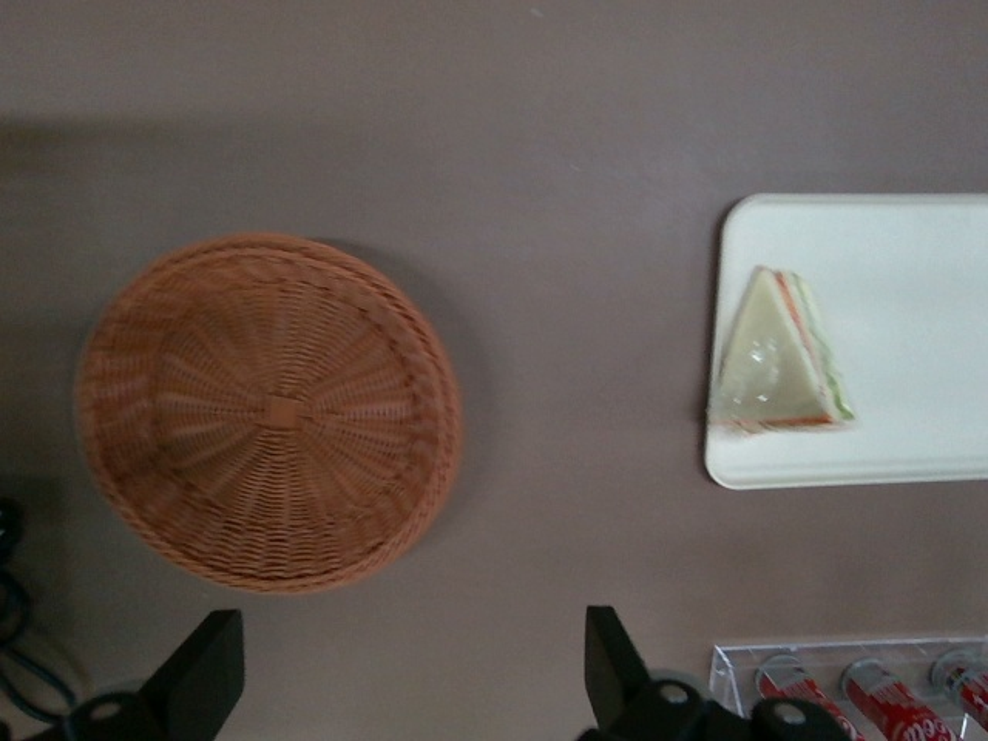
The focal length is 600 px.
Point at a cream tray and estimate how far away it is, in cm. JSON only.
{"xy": [911, 307], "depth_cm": 54.4}
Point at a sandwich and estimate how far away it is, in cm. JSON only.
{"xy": [780, 360], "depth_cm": 54.0}
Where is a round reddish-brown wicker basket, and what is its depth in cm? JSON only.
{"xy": [269, 408], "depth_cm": 50.2}
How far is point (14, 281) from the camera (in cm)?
47.9
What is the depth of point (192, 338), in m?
0.486
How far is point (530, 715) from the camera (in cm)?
60.9
